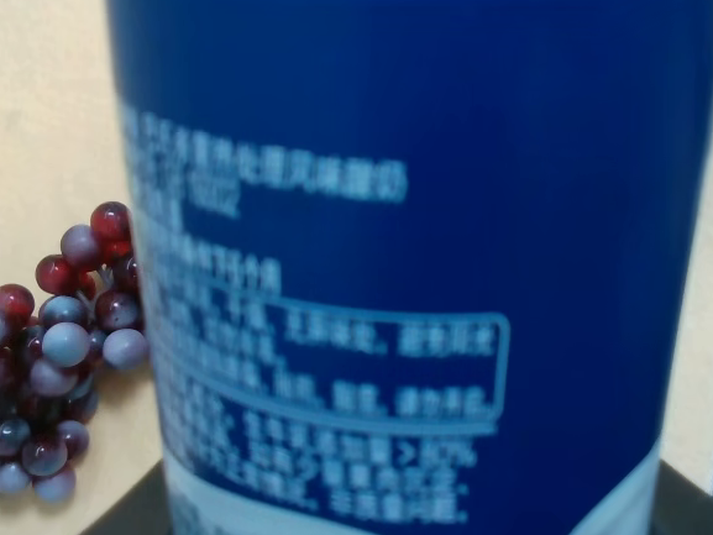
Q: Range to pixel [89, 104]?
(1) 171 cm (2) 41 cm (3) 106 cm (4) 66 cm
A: (2) 41 cm
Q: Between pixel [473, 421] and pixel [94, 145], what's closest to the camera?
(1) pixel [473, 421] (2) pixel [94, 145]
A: (1) pixel [473, 421]
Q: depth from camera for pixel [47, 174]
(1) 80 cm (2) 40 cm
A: (2) 40 cm
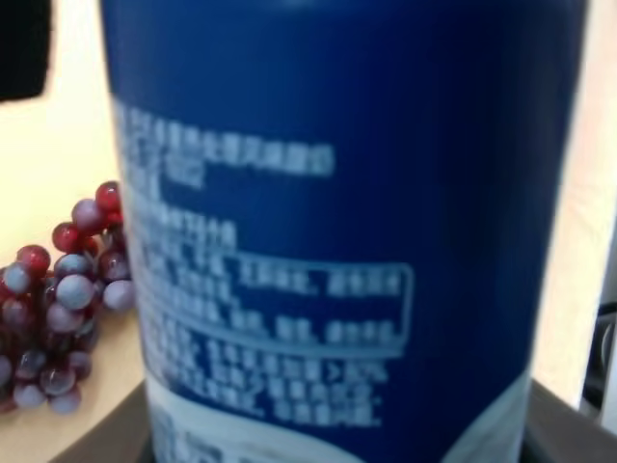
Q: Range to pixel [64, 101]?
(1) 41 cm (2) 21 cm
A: (1) 41 cm
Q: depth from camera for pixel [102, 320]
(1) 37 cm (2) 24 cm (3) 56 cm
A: (1) 37 cm
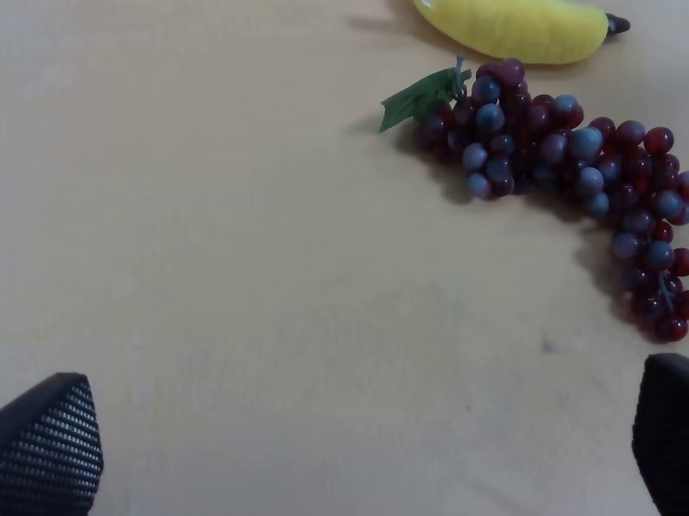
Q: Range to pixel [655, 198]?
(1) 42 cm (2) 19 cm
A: (1) 42 cm
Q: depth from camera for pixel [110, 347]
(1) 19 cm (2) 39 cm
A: (2) 39 cm
